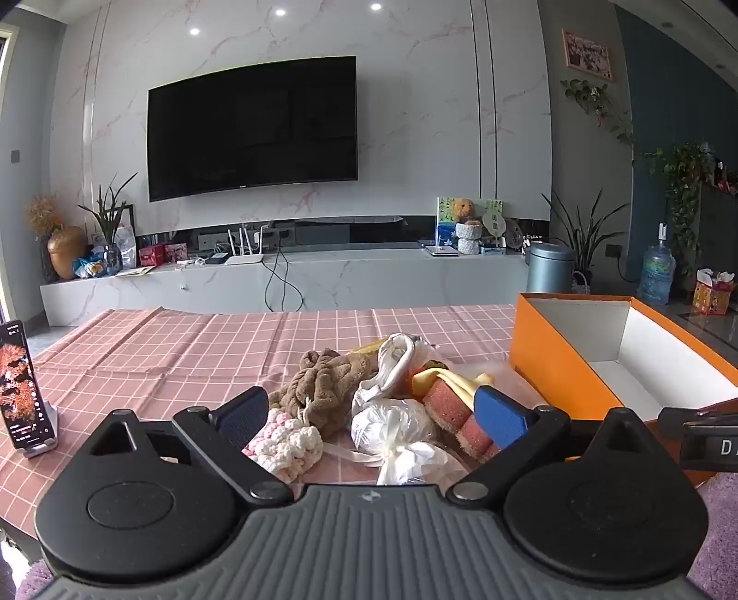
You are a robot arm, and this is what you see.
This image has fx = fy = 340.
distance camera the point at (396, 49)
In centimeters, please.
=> 149.7 cm
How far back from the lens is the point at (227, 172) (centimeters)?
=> 159.8 cm
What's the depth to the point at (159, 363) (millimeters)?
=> 493 mm
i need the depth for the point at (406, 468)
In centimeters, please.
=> 24.2 cm
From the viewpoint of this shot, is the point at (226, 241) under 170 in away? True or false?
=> true
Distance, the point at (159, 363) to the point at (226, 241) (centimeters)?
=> 148.6 cm
